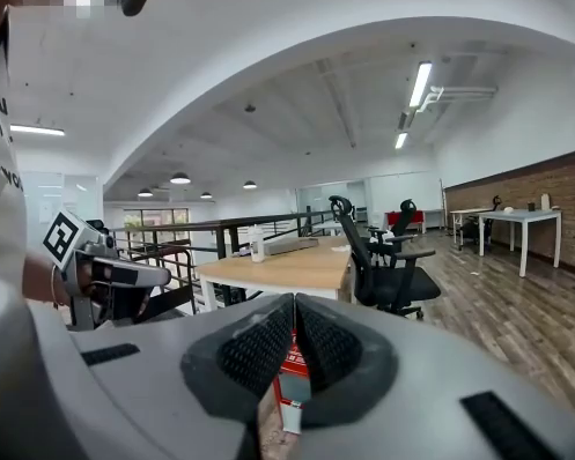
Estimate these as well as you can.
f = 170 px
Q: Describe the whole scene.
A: A wide-angle view shows an open office-like room with white walls, a wood-look floor and ceiling lights. A wooden-topped table and black office chairs stand near the middle by a dark railing, with more tables along a brick-patterned wall on the right. Dark gripper fingers are in the foreground, and another device with a black and white marker is on the left.
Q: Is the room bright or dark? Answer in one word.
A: Bright
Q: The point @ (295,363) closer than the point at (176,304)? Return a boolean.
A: True
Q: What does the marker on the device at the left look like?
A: It is a square marker with a black and white geometric pattern.
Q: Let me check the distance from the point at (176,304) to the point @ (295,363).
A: 1.062 m
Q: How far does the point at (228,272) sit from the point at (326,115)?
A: 4.388 m
